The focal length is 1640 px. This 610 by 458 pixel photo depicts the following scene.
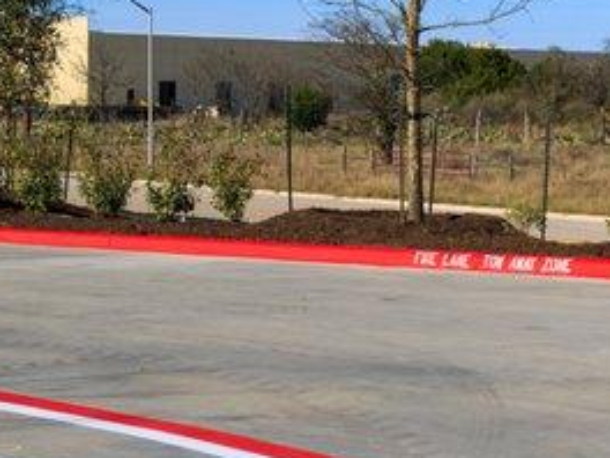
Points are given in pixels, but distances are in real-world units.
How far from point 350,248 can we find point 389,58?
2.63 metres

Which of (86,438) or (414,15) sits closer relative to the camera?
(86,438)

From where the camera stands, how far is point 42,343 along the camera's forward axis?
39.5ft

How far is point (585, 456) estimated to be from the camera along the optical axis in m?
8.35

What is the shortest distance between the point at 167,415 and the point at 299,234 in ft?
39.1

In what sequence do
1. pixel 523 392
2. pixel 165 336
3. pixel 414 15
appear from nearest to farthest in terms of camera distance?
pixel 523 392 < pixel 165 336 < pixel 414 15

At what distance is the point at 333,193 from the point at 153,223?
15.3m

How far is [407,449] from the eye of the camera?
330 inches

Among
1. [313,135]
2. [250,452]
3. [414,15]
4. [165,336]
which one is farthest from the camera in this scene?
[313,135]

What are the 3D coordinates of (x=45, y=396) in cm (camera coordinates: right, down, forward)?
(-155, 100, 971)

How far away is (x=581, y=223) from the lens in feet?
99.7

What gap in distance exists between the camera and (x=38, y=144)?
25.5 meters

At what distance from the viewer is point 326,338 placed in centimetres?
1260

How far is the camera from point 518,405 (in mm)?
9808

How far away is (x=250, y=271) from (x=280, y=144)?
4095 centimetres

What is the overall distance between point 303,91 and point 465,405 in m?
68.7

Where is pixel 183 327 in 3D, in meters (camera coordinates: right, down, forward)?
(-0.97, 0.79, 13.17)

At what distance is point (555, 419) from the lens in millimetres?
9367

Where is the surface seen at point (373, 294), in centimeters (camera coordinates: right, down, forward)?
(65, 64, 1600)

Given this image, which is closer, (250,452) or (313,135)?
(250,452)

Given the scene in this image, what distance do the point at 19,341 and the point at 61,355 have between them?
0.79 metres

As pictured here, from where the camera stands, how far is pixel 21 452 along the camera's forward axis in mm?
7994
